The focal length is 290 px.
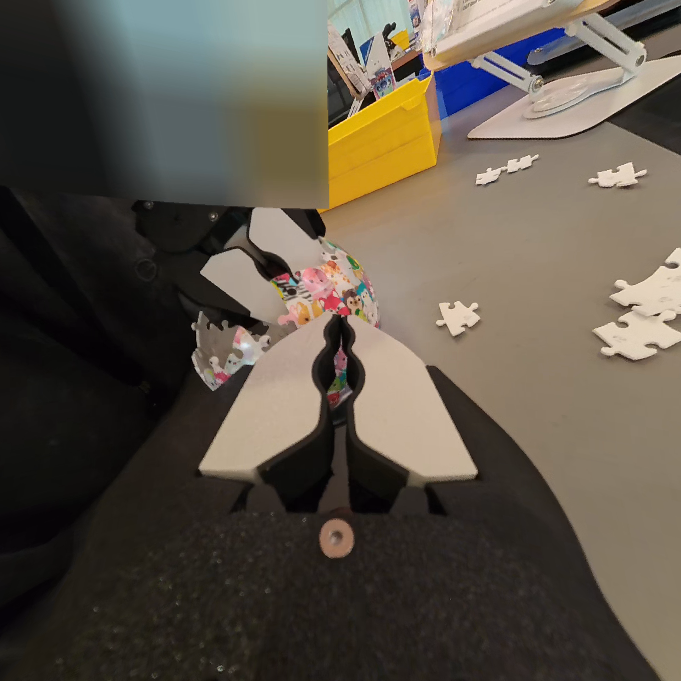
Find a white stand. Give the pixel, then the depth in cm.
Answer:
(552, 92), 43.8 cm

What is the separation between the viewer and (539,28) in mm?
293

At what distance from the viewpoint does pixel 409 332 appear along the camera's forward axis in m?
0.243

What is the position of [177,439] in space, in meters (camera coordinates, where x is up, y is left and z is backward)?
(-0.024, 0.040, -0.070)

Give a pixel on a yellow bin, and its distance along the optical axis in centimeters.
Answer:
[383, 147], 47.1 centimeters

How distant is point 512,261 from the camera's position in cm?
24.3

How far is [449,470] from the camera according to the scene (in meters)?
0.064

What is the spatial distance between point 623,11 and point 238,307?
0.792 meters

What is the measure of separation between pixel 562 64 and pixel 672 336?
0.651 m

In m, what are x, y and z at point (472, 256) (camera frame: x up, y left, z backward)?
(0.081, -0.127, -0.274)

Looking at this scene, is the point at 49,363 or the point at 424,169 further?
the point at 424,169

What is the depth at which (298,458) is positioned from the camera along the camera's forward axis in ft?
0.220

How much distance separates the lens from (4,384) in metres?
0.218

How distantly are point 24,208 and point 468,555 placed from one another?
323mm

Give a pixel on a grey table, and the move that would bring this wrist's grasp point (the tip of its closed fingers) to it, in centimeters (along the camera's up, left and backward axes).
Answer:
[459,317], offset (0.8, -9.5, -8.4)

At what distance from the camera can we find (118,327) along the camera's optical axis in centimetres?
28.0

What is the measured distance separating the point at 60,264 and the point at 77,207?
5.0 centimetres

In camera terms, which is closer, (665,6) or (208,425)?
(208,425)

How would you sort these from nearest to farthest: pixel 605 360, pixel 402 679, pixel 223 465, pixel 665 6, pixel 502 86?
pixel 402 679
pixel 223 465
pixel 605 360
pixel 665 6
pixel 502 86

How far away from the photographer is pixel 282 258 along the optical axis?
0.554 feet
